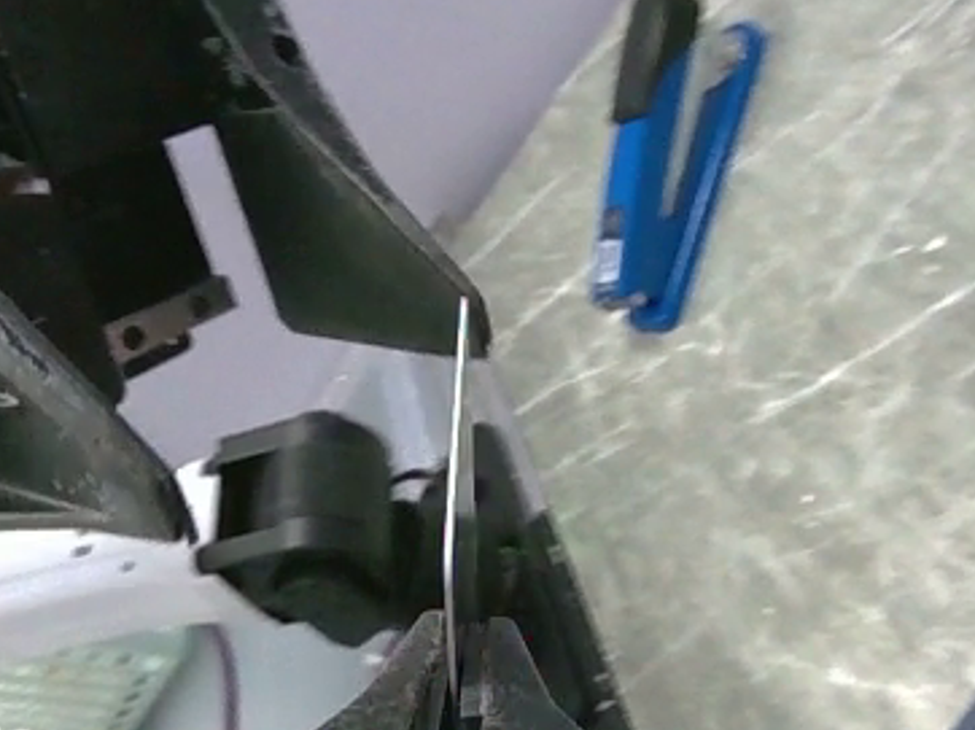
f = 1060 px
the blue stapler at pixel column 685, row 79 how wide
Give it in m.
0.052 meters
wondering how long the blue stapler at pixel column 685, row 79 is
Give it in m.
0.138 meters
